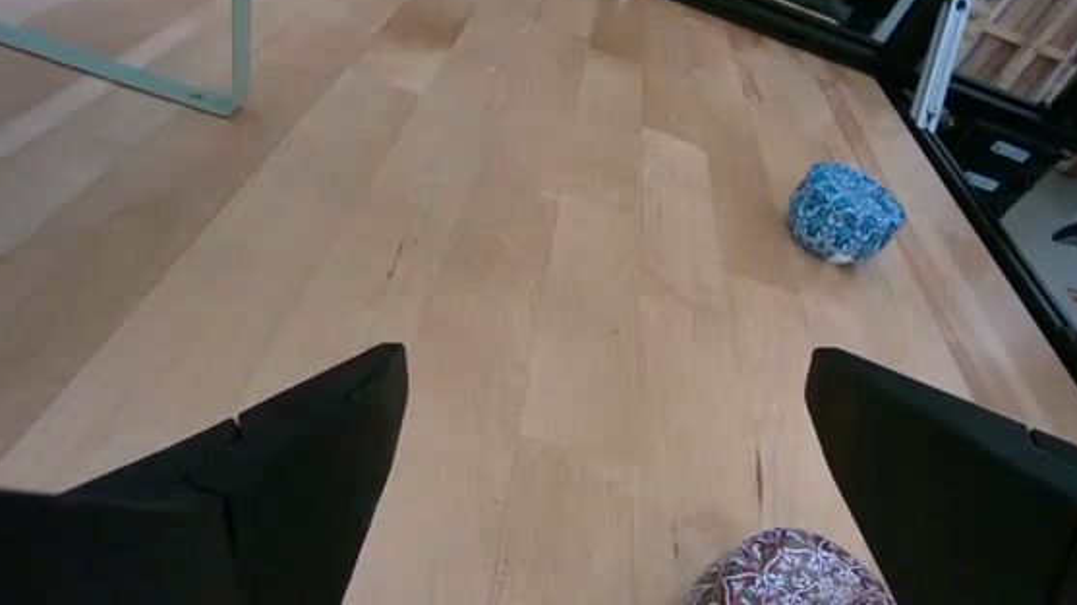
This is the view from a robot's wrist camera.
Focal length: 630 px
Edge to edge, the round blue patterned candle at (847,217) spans 5.9 cm.
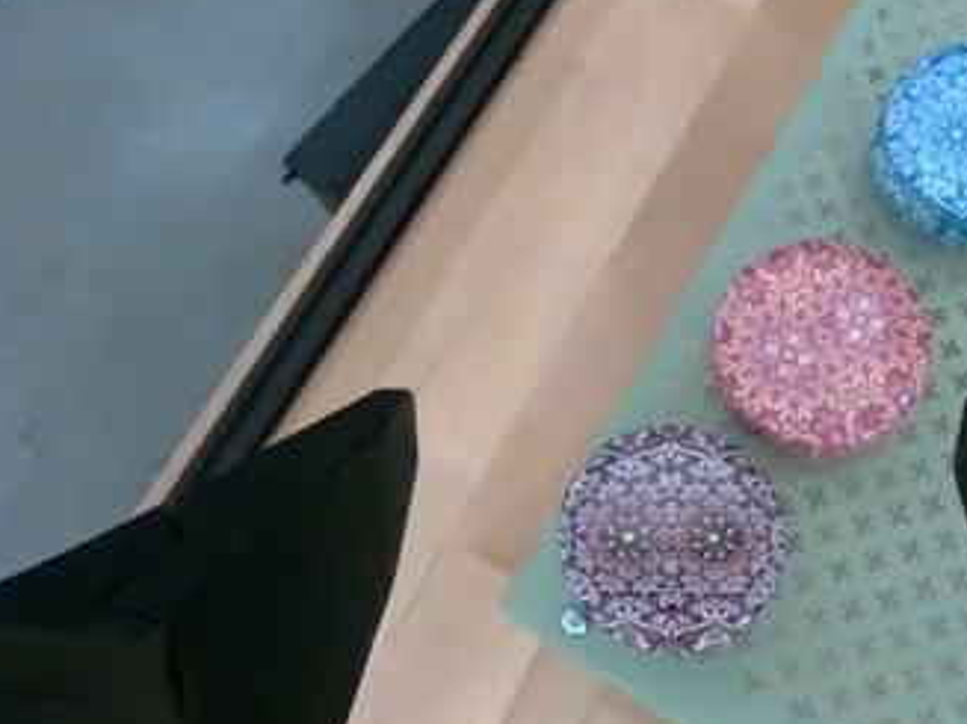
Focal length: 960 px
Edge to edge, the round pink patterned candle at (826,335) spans 6.2 cm.
